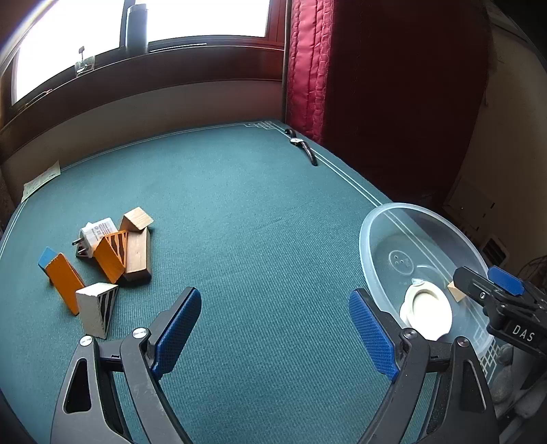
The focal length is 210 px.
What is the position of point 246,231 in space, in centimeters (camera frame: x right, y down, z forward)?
(-3.0, 0.0, 23.1)

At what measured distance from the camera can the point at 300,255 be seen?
21.4 centimetres

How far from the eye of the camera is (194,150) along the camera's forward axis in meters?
0.372

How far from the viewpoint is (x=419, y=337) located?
6.1cm

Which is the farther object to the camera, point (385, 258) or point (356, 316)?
point (385, 258)

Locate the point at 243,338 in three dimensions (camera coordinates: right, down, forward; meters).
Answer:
(-0.024, 0.084, 0.149)

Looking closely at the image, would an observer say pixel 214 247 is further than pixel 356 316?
Yes

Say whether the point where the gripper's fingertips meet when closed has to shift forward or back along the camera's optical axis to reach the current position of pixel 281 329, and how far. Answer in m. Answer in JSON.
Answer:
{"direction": "forward", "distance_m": 0.028}

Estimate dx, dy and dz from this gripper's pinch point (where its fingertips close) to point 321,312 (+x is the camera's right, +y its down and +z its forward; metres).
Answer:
(0.042, 0.035, 0.040)

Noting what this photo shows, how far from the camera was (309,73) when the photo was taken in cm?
38.3

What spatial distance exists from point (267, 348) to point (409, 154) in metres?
0.792

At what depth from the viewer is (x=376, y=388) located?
0.120 metres

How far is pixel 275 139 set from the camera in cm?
44.2

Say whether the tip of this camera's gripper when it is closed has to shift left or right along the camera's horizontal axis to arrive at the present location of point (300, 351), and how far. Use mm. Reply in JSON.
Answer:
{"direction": "right", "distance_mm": 21}

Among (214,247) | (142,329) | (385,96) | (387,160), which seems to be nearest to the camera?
(142,329)

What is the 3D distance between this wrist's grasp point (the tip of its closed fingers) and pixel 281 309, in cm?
5.2

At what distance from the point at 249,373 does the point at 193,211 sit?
0.633 feet

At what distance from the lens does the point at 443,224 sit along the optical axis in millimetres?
239

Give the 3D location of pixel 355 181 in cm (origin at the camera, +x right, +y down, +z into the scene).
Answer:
(14.1, -8.7, 34.0)

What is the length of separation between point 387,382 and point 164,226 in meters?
0.277

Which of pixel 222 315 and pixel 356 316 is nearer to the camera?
pixel 356 316

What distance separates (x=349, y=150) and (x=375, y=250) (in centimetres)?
34.1

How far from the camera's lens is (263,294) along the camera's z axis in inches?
7.07

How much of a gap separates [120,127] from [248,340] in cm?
58.9

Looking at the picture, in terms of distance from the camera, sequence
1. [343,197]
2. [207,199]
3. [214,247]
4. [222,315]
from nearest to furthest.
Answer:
1. [222,315]
2. [214,247]
3. [207,199]
4. [343,197]

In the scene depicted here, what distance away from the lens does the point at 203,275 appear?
18.6 cm
